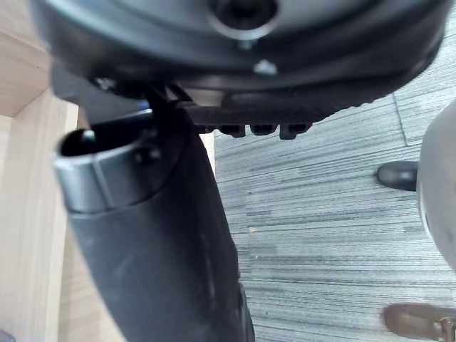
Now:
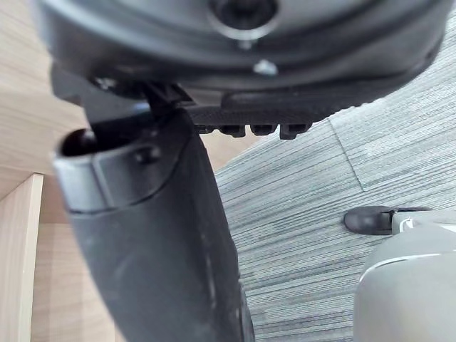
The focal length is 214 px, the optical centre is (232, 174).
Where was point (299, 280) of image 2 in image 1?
[316, 223]
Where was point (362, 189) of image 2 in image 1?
[405, 144]
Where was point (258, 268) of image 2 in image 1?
[276, 207]
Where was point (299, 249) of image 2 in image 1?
[322, 195]
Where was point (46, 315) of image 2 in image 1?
hidden
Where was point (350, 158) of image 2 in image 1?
[400, 109]
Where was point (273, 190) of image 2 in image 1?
[306, 135]
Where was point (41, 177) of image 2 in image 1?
hidden
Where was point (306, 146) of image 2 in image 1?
hidden
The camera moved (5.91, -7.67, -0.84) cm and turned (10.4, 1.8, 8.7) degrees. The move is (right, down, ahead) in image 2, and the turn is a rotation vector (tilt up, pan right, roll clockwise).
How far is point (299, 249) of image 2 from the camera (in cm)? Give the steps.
In image 1: (322, 195)
Lens distortion: small
With the camera's turn undone = (322, 195) rotated by (-10.4, -1.8, -8.7) degrees = (322, 221)
Parallax in y = 221 - 249 = -28 px
Pixels from centre = 221 - 174 = 47 px
Depth = (focal length × move down - pixels from centre × move ahead) / parallax = (214 × (-7.67) - 47 × (-0.84)) / (-28) = (-1641.38 - (-39.48)) / (-28) = -1601.9 / (-28) = 57.2 cm
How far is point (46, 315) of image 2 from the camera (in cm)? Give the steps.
In image 1: hidden, so can't triangulate
Depth by eye ≈ 59.0 cm
